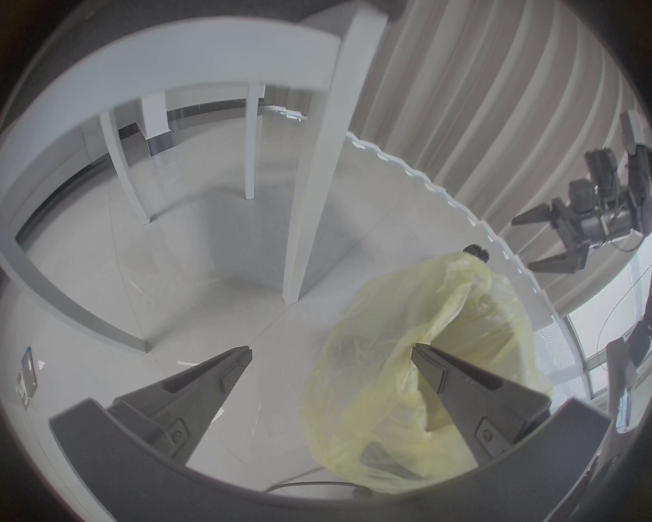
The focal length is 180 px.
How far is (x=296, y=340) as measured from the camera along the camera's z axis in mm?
321

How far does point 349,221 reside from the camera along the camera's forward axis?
57.2 cm

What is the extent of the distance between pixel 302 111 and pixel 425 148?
3.614 feet

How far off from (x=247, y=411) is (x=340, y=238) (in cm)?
46.3

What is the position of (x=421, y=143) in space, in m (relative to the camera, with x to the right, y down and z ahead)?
(0.631, -0.779, 0.941)

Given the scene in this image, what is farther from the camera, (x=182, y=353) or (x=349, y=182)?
(x=349, y=182)

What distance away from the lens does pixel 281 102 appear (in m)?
1.327

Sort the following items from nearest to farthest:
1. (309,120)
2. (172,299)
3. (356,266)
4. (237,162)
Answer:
(309,120) → (172,299) → (356,266) → (237,162)

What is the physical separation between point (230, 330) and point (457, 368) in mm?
350

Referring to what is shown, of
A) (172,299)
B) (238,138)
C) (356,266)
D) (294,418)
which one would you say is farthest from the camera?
(238,138)

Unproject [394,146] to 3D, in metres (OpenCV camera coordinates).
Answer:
(0.485, -0.806, 1.058)

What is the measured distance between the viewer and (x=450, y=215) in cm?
85.7

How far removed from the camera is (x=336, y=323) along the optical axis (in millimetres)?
361

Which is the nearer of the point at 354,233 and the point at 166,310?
the point at 166,310

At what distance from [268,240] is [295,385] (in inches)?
13.38

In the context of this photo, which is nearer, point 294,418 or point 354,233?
point 294,418

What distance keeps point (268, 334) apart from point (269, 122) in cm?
144.5

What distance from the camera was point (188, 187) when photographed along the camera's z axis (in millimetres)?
489

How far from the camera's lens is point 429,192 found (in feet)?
3.180

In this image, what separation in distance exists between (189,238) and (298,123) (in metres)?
1.337

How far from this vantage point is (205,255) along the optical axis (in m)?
0.370

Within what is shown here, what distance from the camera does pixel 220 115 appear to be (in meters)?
1.050

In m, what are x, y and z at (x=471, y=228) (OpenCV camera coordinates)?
(0.876, -0.197, 0.865)
